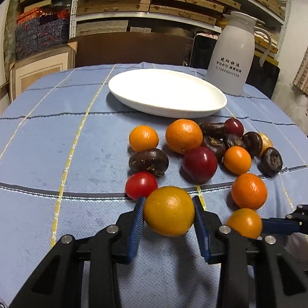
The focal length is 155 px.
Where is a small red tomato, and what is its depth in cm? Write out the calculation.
Pixel: (141, 185)
Edges: (127, 196), (152, 174)
Size in the image = √((152 − 127)² + (196 − 174)²) = 33 px
Physical size ≈ 3.2 cm
Distance = focal length × physical size / size in the image = 155 × 3.2 / 33 = 15.0 cm
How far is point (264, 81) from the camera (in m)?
1.219
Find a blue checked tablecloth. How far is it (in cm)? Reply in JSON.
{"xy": [45, 138], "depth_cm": 18.8}
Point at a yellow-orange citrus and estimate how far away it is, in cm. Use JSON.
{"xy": [169, 210], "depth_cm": 9.4}
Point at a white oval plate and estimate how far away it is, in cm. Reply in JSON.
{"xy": [168, 91], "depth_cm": 34.3}
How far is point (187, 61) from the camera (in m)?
1.042
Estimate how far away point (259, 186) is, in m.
0.144
